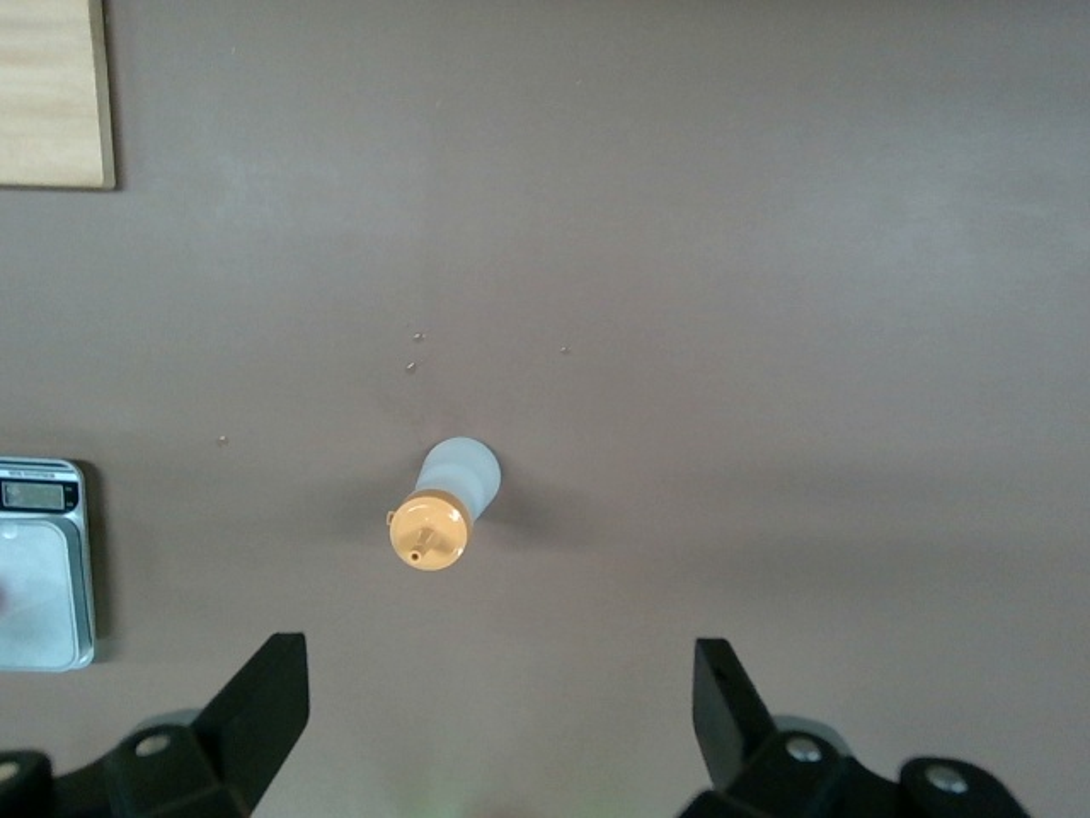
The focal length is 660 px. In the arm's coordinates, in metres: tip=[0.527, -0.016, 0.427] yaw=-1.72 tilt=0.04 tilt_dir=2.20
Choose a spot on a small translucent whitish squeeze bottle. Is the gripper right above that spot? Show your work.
Small translucent whitish squeeze bottle: at (436, 515)
Spot straight below the gripper: (545, 409)
Offset right in the image ≈ -0.068 m
Offset up in the image ≈ -0.047 m
Image right, in the arm's axes = (cos(yaw), sin(yaw)) = (cos(-1.72), sin(-1.72)) = (-0.149, -0.989)
Image up, in the arm's axes = (-sin(yaw), cos(yaw)) = (0.989, -0.149)
Move = offset right * image right + offset up * image up = -0.068 * (-0.149, -0.989) + (-0.047) * (0.989, -0.149) = (-0.036, 0.074) m
Goal = tip + move = (0.527, -0.016) + (-0.036, 0.074) = (0.491, 0.058) m
Distance to move = sqrt((-0.036)^2 + 0.074^2) = 0.082 m
Lined up (within 0.02 m)? 0.082 >= 0.02, so no
